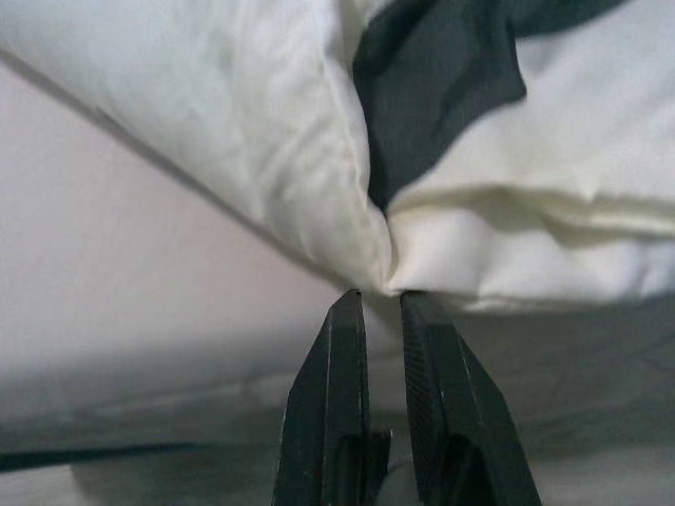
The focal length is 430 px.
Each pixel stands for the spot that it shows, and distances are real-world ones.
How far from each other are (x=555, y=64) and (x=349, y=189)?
0.210 ft

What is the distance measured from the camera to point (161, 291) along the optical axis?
152mm

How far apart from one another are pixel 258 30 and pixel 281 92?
17 mm

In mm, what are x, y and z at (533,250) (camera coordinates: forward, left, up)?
(108, -49, -1)

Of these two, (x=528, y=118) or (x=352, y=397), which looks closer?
(x=352, y=397)

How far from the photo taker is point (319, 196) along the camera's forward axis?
4.13 inches

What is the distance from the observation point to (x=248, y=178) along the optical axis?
0.408 feet

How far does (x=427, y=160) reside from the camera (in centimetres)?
10.7

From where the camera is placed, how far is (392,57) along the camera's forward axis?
12.2 centimetres

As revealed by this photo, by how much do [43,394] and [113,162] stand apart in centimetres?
9.5

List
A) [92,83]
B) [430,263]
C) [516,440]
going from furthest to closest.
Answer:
[92,83]
[430,263]
[516,440]

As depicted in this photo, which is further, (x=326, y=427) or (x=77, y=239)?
(x=77, y=239)

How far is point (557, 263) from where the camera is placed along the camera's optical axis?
0.106m

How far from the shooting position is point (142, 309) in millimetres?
153

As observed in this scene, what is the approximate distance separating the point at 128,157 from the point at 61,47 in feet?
0.137

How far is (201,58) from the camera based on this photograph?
0.120 metres

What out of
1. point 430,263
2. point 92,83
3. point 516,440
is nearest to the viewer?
point 516,440

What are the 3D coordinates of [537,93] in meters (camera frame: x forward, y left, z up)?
(0.108, -0.050, 0.038)

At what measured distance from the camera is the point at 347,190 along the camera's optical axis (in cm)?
10.2

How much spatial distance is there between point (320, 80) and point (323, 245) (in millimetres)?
39

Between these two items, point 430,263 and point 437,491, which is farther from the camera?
point 430,263

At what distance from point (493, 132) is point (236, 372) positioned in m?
0.118

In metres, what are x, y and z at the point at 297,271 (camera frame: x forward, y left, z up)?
(0.146, 0.014, -0.009)
